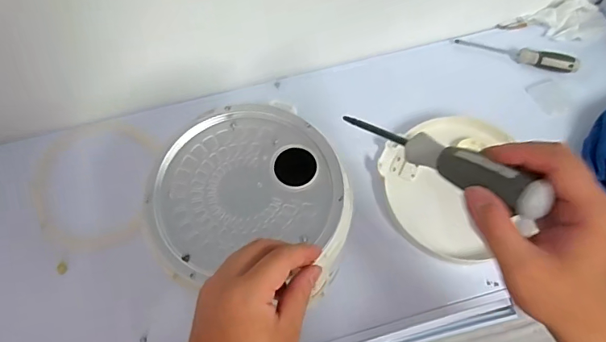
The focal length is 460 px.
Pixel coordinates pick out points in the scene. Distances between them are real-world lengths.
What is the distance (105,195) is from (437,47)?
56.1 centimetres

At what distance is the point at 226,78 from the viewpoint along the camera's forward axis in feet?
2.60

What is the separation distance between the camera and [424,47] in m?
0.75

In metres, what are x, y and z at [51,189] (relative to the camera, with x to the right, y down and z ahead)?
(-0.344, 0.026, 0.625)

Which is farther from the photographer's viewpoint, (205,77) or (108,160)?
(205,77)

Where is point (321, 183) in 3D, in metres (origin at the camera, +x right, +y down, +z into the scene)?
(0.017, 0.012, 0.439)

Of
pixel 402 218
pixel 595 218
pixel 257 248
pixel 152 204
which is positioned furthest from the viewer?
pixel 402 218

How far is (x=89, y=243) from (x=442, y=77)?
59.5 cm

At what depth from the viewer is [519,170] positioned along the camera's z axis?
1.003 ft

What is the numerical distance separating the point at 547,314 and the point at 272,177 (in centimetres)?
25.5

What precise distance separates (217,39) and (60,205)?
360 mm

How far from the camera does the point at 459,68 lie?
0.74m

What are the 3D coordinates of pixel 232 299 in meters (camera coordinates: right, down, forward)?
(-0.047, 0.085, 0.303)

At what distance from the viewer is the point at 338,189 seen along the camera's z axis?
0.43 metres

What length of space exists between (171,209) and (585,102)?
656mm

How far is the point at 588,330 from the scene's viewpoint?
0.30 m

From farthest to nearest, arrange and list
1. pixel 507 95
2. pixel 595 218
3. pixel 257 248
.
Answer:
pixel 507 95, pixel 257 248, pixel 595 218

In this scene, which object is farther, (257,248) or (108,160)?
(108,160)

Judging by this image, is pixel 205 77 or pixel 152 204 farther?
pixel 205 77

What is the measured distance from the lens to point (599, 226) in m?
0.29

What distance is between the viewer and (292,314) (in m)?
0.34

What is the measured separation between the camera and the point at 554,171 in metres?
0.29

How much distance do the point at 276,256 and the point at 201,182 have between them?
0.14m
